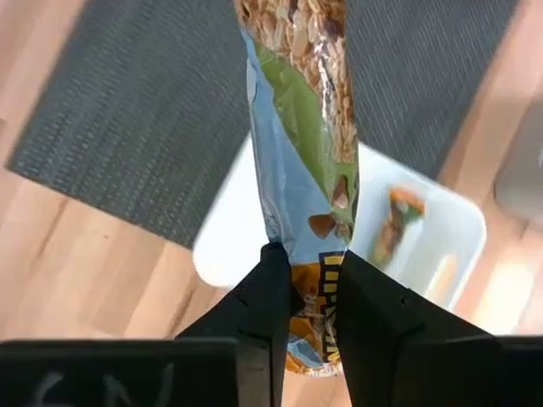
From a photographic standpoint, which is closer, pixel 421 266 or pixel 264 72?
pixel 264 72

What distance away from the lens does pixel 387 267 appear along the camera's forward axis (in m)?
0.331

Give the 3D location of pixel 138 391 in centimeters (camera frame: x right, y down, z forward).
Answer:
(-1.3, 1.9, 3.6)

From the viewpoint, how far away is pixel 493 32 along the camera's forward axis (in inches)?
13.90

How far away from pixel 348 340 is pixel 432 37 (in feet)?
1.161

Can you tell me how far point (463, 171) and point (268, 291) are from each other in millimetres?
347

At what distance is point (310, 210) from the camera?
8.8 centimetres

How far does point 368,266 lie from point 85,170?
305 millimetres

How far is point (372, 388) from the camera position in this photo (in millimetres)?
70

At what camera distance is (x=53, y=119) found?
0.320 m

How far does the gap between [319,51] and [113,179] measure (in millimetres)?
291

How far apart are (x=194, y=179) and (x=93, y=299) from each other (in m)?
0.140

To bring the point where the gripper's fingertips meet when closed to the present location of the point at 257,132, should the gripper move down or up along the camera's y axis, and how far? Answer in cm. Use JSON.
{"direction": "up", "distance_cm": 3.5}

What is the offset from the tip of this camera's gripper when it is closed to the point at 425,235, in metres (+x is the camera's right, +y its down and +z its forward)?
(0.133, 0.012, 0.236)

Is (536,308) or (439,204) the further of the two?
(536,308)

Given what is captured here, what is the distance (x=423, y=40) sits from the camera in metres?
0.346

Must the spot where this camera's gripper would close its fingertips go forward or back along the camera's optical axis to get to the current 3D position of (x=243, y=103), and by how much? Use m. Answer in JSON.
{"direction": "forward", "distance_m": 0.225}

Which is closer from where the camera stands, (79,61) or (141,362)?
(141,362)

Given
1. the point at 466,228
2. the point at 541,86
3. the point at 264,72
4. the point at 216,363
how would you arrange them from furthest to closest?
the point at 541,86 → the point at 466,228 → the point at 264,72 → the point at 216,363

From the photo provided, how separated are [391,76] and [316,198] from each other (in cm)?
30.4

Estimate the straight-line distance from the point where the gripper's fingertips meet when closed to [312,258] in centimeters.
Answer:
1.8

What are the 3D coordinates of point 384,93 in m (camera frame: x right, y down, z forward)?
(0.107, -0.105, 0.346)

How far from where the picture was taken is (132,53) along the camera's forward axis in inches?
12.70

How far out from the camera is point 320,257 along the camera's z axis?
0.091 m

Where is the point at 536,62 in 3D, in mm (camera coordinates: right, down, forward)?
(268, -142, 360)

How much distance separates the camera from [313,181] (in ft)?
0.278

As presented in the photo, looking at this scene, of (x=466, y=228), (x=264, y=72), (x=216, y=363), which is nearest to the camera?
(x=216, y=363)
